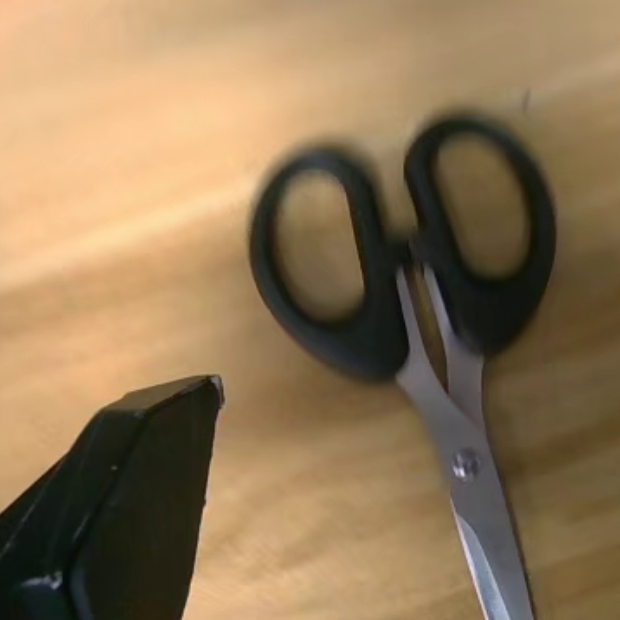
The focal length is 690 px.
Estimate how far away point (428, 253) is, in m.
0.163
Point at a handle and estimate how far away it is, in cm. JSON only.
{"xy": [362, 343], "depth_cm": 16.0}
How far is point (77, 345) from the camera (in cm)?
16.9
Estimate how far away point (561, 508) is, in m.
0.151
